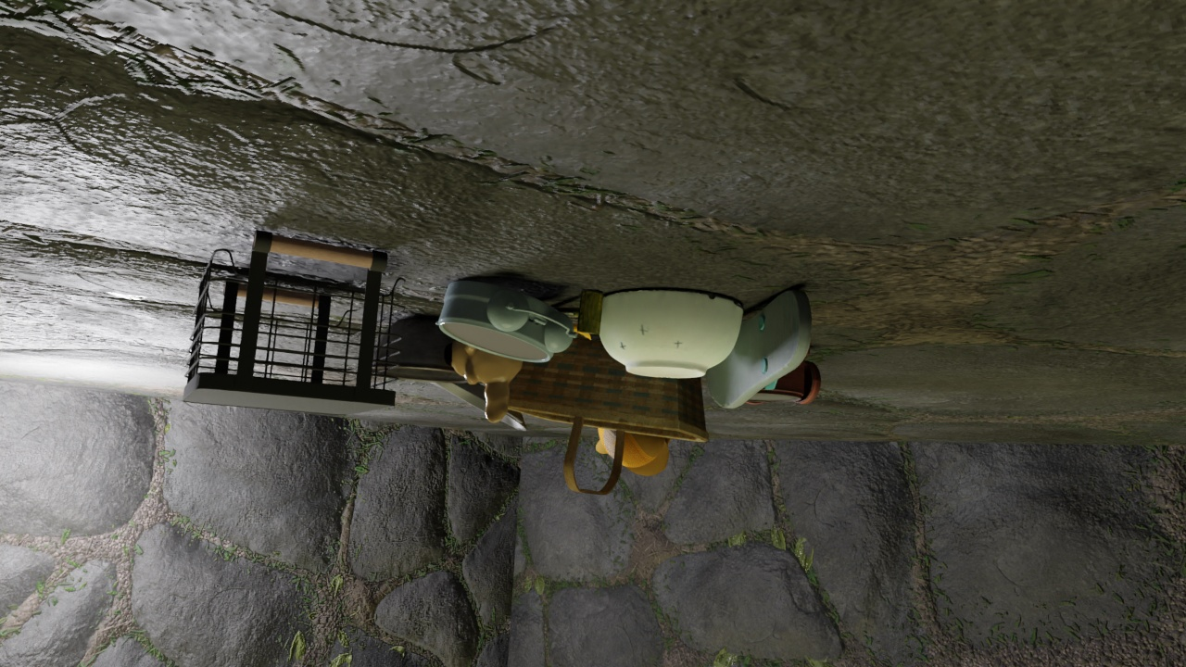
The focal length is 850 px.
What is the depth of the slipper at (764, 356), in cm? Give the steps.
Opposite edges: (804, 291), (724, 408)
Physical size across the line of sight ≈ 14.8 cm
Size in the image = √((804 − 724)² + (408 − 291)²) = 142 px
Distance = focal length × physical size / size in the image = 850 × 14.8 / 142 = 88.6 cm
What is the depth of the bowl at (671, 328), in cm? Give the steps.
Opposite edges: (599, 327), (737, 339)
Physical size across the line of sight ≈ 14.3 cm
Size in the image = √((737 − 599)² + (339 − 327)²) = 139 px
Distance = focal length × physical size / size in the image = 850 × 14.3 / 139 = 87.4 cm
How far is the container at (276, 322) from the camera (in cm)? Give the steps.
Opposite edges: (193, 325), (390, 325)
Physical size across the line of sight ≈ 18.4 cm
Size in the image = 390 − 193 = 197 px
Distance = focal length × physical size / size in the image = 850 × 18.4 / 197 = 79.4 cm
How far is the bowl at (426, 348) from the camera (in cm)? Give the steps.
Opposite edges: (392, 324), (465, 381)
Physical size across the line of sight ≈ 11.7 cm
Size in the image = √((465 − 392)² + (381 − 324)²) = 93 px
Distance = focal length × physical size / size in the image = 850 × 11.7 / 93 = 106.9 cm
